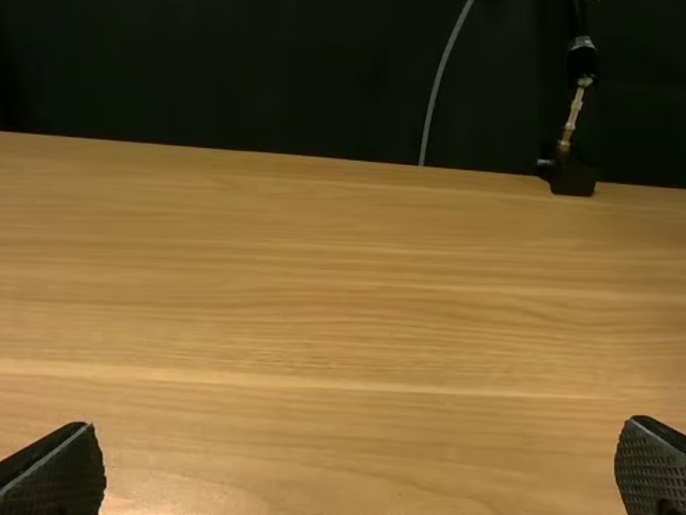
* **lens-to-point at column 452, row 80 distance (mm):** 671
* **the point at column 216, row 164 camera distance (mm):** 568
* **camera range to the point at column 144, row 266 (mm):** 395
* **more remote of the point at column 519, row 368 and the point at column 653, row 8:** point at column 653, row 8
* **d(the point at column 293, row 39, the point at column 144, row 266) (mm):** 377
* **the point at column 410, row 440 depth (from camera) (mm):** 282
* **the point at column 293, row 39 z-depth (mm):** 646
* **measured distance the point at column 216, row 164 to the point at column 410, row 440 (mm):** 384
